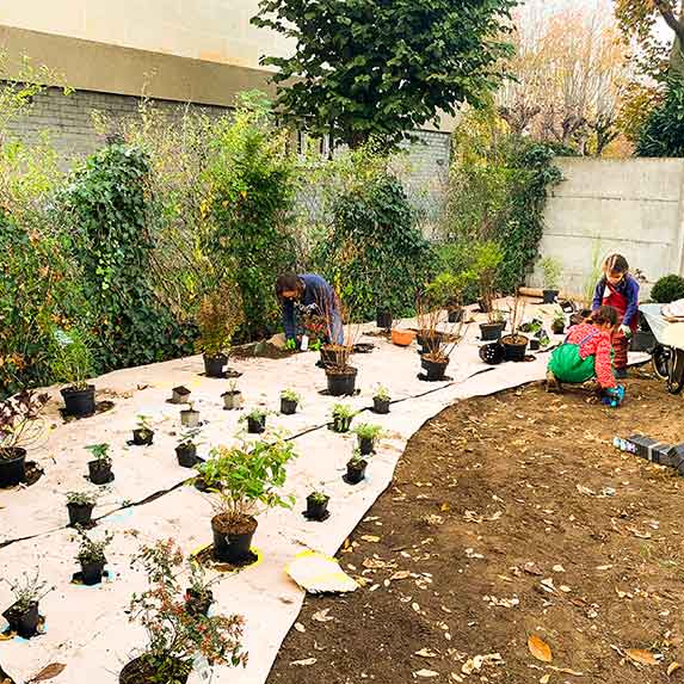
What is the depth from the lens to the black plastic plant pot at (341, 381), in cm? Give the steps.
Opposite edges: (325, 375), (357, 375)
Physical size across the line of sight ~ 28.8 cm
Size in pixels = 357 - 325 = 32 px
Focal length ~ 690 px
Depth = focal length * physical size / size in pixels = 690 * 28.8 / 32 = 621.0 cm
